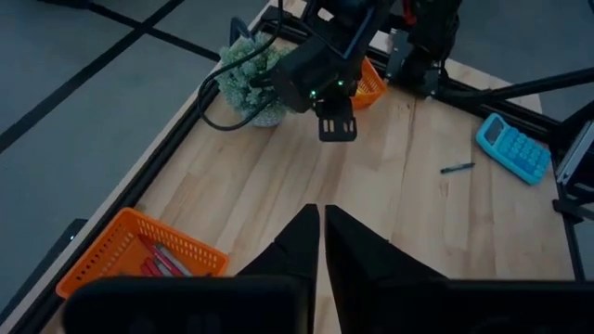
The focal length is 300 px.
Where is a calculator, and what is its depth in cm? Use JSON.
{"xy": [524, 157], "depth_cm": 63.1}
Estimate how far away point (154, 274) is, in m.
0.391
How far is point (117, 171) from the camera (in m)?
1.304
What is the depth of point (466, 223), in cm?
54.2
